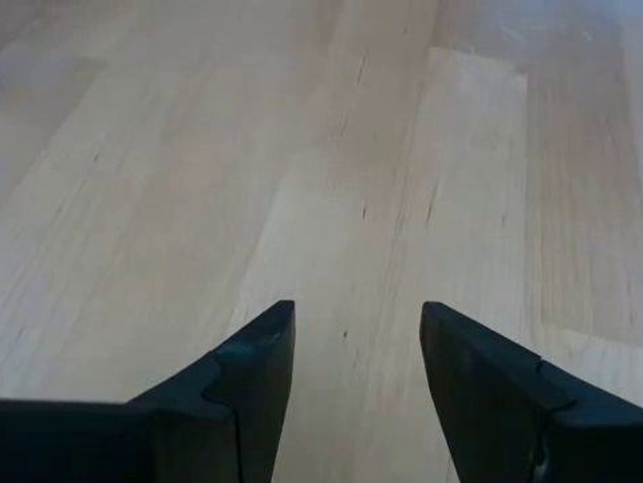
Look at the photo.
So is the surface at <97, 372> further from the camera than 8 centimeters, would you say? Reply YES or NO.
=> YES
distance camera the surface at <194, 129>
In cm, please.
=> 17.1
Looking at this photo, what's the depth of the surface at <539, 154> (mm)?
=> 177
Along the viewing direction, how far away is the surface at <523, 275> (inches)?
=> 5.9
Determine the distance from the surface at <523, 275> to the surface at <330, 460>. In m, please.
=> 0.088
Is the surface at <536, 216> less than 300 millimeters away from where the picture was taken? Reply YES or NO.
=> YES
